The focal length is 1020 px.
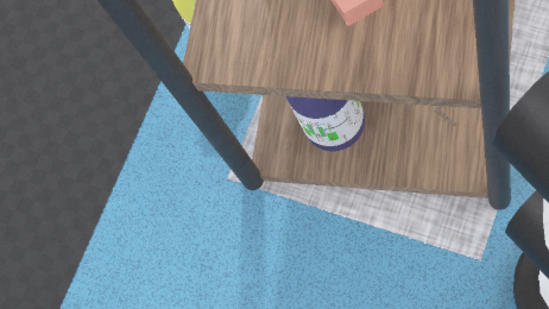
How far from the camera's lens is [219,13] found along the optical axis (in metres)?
0.79

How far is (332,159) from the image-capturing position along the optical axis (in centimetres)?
96.4

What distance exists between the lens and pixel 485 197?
93.5cm

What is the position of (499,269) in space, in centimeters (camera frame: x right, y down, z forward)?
(20.2, 10.4, 91.3)

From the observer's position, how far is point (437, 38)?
2.431 ft

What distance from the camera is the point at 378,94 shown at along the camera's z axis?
73.7cm

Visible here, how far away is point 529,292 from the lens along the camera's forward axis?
86.6cm

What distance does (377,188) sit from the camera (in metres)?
0.96

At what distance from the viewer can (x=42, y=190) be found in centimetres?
187.4

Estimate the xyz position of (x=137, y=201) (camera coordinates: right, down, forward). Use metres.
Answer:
(-0.132, 0.045, 1.013)

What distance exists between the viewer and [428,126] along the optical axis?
95.5 centimetres
